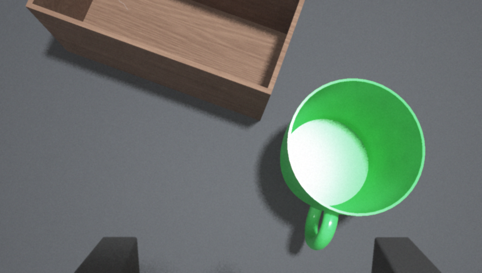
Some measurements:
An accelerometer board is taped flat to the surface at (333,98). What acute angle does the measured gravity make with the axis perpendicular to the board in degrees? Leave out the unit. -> 86
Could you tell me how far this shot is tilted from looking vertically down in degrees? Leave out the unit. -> 10
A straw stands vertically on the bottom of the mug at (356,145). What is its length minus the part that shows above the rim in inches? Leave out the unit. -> 3.5
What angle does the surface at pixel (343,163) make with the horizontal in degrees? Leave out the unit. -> 0
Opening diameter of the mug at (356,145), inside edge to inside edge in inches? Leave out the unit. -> 3.5
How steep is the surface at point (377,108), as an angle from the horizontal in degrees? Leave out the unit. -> 87
